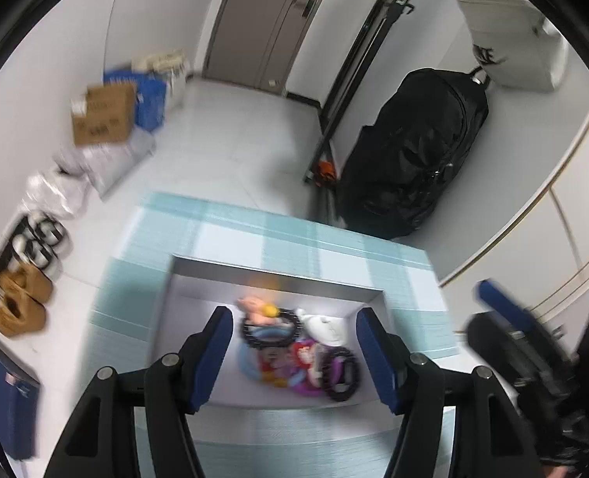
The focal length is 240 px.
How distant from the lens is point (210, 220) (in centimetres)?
26.9

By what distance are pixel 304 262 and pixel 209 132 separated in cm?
122.5

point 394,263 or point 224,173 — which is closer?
point 394,263

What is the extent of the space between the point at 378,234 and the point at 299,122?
1507 millimetres

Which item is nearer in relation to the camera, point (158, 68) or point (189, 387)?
point (189, 387)

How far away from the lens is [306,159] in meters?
1.332

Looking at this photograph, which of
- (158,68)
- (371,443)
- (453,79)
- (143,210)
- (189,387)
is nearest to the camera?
(189,387)

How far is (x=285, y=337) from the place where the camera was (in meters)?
0.184

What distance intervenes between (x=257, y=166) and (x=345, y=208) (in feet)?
2.227

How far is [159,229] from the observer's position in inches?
9.17

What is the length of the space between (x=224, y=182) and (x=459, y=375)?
1023mm

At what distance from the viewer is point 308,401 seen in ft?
0.564

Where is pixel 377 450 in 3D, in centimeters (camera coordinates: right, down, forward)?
(8.0, 19.9, 15.0)

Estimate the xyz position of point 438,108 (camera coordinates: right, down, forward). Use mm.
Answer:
(259, -240, 328)

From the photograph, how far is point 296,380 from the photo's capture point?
165 mm

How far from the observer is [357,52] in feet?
4.893

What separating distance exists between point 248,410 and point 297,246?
191 mm

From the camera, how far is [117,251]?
19.5 cm

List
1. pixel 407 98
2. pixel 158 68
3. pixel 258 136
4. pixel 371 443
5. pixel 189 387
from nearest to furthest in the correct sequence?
pixel 189 387 → pixel 371 443 → pixel 407 98 → pixel 158 68 → pixel 258 136

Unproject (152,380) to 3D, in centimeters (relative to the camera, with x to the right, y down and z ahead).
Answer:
(-4.6, 4.5, 5.7)

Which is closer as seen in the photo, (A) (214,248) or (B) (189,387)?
(B) (189,387)

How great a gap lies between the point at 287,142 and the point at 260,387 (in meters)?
1.426

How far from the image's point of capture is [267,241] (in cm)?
27.9
